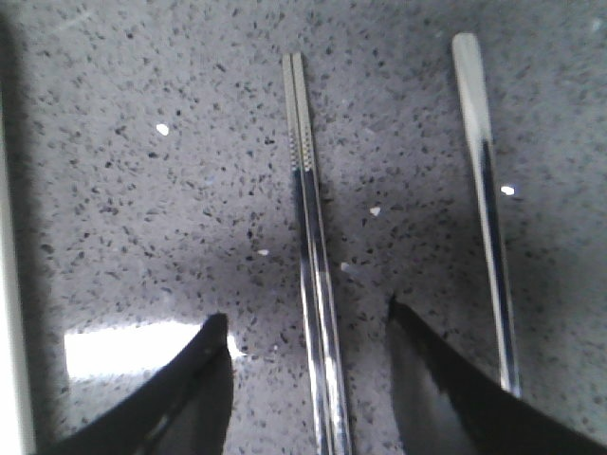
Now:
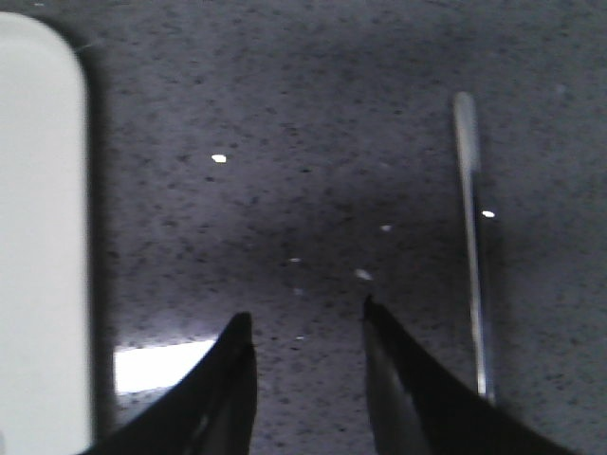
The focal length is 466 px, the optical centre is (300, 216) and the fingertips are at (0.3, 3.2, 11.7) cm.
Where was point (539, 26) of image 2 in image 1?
out of view
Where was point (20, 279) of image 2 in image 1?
out of view
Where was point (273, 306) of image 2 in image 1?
[240, 309]
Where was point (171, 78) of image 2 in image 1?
[98, 33]
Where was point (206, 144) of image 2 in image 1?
[145, 112]
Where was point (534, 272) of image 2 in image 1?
[573, 265]
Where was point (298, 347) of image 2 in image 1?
[273, 359]
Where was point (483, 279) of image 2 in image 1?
[505, 275]
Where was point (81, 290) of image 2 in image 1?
[4, 292]
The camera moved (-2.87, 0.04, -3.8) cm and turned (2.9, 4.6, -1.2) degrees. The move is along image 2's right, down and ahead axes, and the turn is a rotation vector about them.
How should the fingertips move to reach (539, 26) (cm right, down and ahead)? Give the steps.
In image 1: out of view, so can't triangulate
Depth ≈ 21.0 cm
Right of the camera ≈ 10.6 cm
Down from the camera ≈ -8.5 cm
From the fingertips = (right, down, depth) - fingertips = (10.6, -8.5, 21.0) - (0.3, 3.2, 11.7) = (10.3, -11.7, 9.3) cm
Would closing now pinch that exact spot? no
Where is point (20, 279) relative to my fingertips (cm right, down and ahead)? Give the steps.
In image 1: out of view, so can't triangulate
Depth ≈ 19.1 cm
Right of the camera ≈ -11.3 cm
Down from the camera ≈ 2.5 cm
From the fingertips = (right, down, depth) - fingertips = (-11.3, 2.5, 19.1) - (0.3, 3.2, 11.7) = (-11.6, -0.7, 7.4) cm
Would closing now pinch that exact spot? no
